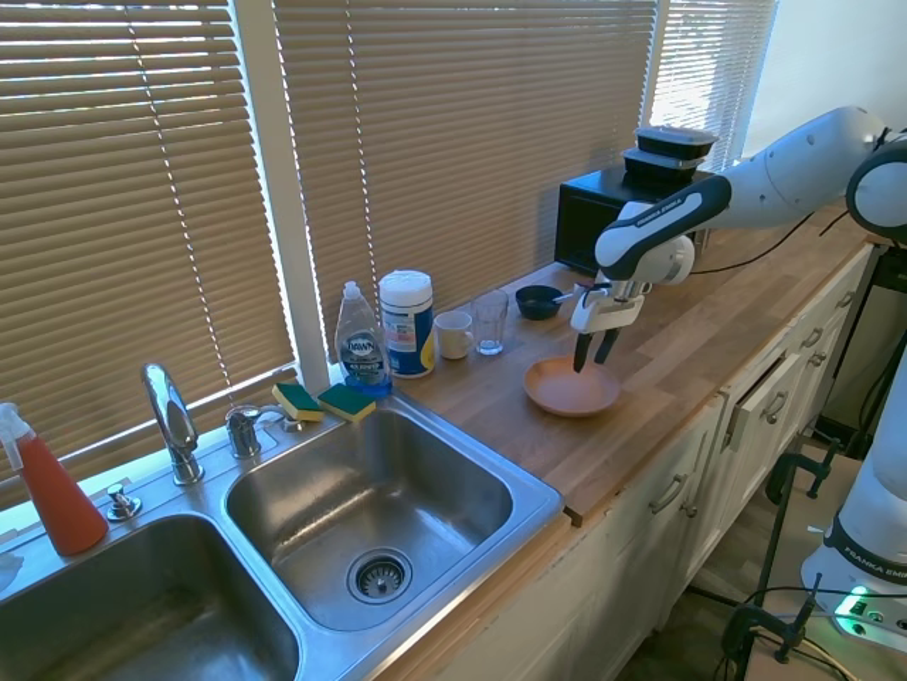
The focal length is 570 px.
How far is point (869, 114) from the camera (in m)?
0.681
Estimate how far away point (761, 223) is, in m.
0.799
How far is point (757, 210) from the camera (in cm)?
78.0
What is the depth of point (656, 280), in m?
0.975
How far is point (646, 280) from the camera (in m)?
0.970
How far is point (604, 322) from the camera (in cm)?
110.4
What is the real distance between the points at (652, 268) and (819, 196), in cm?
26.6
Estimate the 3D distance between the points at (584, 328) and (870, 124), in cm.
51.8
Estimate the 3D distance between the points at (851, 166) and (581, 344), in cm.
53.2
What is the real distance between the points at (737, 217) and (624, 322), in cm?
39.2
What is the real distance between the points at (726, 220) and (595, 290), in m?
0.293
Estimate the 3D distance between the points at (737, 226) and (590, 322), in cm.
32.1
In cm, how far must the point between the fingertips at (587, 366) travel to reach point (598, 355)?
4.4
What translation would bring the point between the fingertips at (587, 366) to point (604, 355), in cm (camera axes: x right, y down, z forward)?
3.9, -2.3, 1.4
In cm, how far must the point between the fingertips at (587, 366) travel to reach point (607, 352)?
5.3
